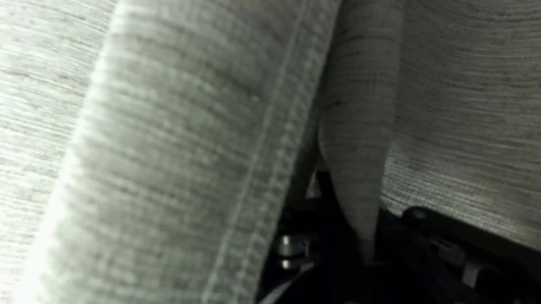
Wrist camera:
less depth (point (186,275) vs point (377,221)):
Point (186,275)
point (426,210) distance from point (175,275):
9.5 centimetres
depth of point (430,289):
7.5 centimetres
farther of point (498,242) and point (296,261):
Point (296,261)
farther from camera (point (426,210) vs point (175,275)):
Point (426,210)
